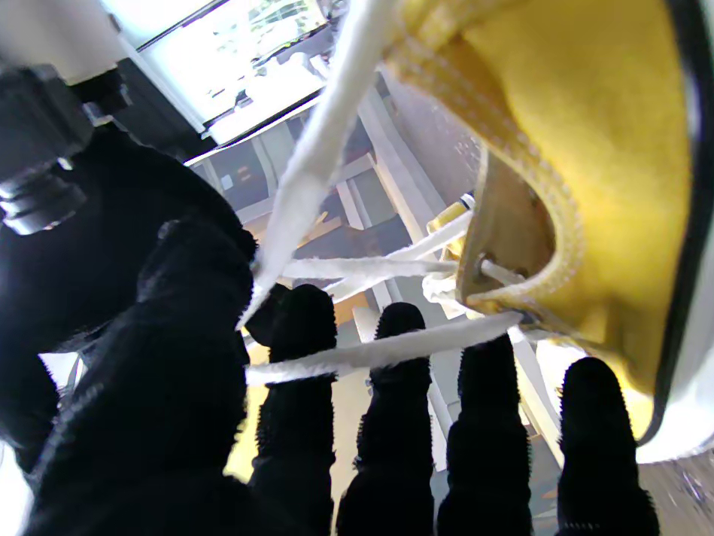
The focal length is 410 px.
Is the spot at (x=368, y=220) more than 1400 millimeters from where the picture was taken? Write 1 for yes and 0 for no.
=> 0
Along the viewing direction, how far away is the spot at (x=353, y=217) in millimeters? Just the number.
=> 831
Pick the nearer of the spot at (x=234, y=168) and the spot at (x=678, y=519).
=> spot at (x=678, y=519)
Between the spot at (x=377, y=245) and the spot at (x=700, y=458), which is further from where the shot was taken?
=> spot at (x=377, y=245)
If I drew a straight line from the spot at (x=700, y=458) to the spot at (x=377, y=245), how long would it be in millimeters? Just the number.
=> 621
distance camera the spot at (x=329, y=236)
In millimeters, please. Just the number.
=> 828
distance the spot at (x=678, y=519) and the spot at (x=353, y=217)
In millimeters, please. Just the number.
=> 684
